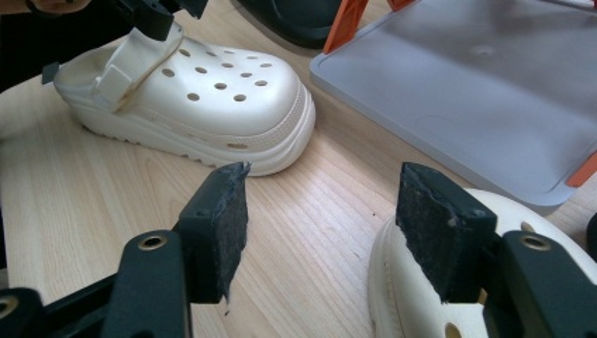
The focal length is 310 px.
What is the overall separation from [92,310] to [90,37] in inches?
19.81

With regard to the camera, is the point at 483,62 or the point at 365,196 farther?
the point at 483,62

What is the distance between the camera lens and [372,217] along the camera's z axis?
0.21 metres

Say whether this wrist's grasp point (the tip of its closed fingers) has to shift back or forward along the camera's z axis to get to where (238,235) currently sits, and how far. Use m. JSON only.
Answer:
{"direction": "back", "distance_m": 0.028}

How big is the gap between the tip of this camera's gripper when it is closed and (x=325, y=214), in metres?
0.11

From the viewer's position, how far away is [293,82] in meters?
0.22

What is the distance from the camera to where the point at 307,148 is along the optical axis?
0.856 ft

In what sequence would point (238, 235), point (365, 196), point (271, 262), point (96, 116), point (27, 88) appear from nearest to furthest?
point (238, 235), point (271, 262), point (365, 196), point (96, 116), point (27, 88)

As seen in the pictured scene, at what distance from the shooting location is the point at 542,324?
48 mm

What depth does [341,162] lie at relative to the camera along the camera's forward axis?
24.7 centimetres

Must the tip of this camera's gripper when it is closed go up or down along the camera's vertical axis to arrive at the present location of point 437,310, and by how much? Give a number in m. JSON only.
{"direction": "down", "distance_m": 0.048}

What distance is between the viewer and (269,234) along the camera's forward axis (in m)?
0.22

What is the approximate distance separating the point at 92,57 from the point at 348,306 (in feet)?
1.08

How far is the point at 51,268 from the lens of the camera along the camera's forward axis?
22.8 centimetres

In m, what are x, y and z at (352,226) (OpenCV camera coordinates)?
(0.038, 0.040, 0.212)

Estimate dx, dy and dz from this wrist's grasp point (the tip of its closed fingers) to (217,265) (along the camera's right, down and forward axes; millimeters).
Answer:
(-27, 15, -43)

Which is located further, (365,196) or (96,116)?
(96,116)

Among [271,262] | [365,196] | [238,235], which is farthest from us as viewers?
[365,196]

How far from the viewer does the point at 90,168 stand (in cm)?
28.6

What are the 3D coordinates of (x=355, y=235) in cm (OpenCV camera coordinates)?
(3.9, 4.6, 20.8)

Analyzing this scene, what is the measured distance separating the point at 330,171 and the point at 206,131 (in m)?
0.10

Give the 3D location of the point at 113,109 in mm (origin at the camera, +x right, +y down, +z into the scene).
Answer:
(-151, -49, 250)

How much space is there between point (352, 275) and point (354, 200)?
5.5cm

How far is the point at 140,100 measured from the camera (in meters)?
0.23

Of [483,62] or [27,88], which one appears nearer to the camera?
[483,62]

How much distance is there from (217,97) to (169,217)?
3.97 inches

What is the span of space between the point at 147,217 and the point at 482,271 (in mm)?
237
